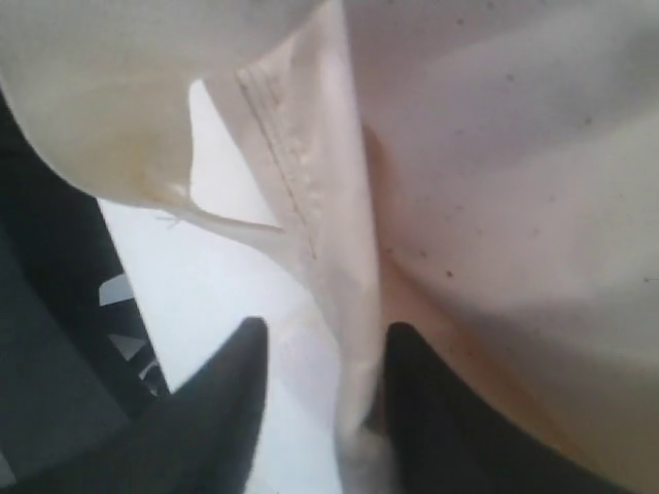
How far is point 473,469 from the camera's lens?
0.214ft

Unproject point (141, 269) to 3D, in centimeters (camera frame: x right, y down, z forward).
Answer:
(-8.1, 1.9, 22.1)

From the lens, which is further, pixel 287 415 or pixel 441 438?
pixel 287 415

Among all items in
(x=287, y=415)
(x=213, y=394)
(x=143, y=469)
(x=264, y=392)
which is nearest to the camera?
(x=143, y=469)

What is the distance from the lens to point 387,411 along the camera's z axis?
113mm

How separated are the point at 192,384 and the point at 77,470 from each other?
0.086ft

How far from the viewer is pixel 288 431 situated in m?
0.219

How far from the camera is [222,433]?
76mm

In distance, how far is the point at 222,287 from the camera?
0.693 ft

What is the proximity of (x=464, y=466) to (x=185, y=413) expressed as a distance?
0.134 ft

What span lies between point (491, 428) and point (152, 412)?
0.051m

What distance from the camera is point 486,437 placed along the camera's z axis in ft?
0.242

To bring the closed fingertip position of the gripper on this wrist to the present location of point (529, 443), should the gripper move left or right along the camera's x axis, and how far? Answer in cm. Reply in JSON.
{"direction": "right", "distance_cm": 2.9}

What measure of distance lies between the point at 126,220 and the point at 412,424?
163 millimetres

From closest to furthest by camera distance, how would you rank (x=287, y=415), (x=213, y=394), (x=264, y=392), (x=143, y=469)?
(x=143, y=469), (x=213, y=394), (x=264, y=392), (x=287, y=415)

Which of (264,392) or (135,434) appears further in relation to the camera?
(264,392)

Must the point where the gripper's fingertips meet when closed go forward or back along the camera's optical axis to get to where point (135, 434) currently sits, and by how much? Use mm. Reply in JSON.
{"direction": "back", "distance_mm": 49}

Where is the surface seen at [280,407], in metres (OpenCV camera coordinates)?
(-0.020, 0.077, 0.216)

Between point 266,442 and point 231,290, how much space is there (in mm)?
70

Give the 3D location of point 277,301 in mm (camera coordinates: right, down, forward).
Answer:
(-20, 30, 204)

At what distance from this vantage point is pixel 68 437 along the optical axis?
0.937 feet

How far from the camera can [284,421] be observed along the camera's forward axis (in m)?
0.218

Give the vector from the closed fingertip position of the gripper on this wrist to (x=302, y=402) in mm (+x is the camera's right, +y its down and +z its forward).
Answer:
(-10, 42, 92)

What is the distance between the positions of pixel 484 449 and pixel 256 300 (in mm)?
146

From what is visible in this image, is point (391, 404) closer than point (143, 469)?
No

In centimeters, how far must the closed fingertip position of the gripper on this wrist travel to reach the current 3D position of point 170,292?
12.1

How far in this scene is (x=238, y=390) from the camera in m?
0.088
